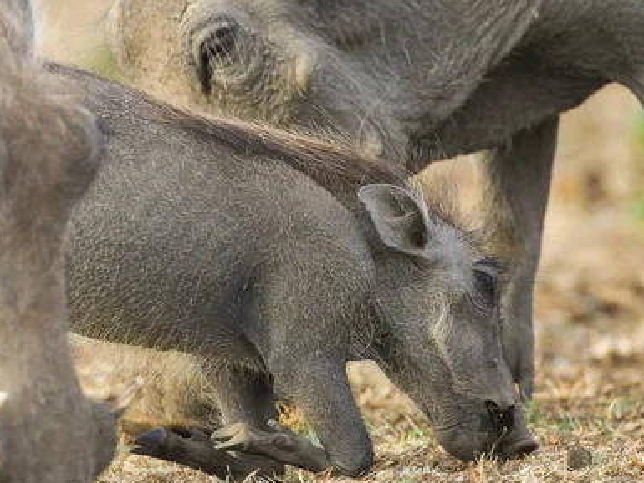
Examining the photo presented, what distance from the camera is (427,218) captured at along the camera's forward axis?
10137 millimetres

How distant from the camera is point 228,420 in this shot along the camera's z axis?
33.6 ft

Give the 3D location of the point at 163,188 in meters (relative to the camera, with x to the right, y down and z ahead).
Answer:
(-0.44, -0.15, 9.56)

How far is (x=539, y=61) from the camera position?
12.4m

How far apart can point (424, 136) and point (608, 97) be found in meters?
15.9

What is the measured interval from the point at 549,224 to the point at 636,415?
34.3 ft

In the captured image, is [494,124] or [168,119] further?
[494,124]

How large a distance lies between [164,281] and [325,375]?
1.71 feet

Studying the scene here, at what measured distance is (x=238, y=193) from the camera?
9763 millimetres

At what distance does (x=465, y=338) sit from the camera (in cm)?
1008

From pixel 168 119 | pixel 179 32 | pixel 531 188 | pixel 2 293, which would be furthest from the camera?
pixel 531 188

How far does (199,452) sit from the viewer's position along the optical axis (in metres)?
9.39

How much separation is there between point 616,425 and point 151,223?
7.93 ft

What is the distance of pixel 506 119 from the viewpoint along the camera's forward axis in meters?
12.7

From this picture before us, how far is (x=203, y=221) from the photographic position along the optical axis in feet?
31.5

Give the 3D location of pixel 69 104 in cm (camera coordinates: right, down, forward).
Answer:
(-54, -29, 741)

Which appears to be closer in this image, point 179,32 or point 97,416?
point 97,416

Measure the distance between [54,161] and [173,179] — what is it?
2486 millimetres

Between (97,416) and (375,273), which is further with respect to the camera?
(375,273)

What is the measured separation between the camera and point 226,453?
9.45 m

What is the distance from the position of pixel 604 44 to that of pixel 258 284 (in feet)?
8.92

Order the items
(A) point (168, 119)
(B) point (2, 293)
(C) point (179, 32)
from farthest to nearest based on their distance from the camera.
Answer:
(C) point (179, 32) → (A) point (168, 119) → (B) point (2, 293)

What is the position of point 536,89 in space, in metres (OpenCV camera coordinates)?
(0.78, -0.56, 12.64)
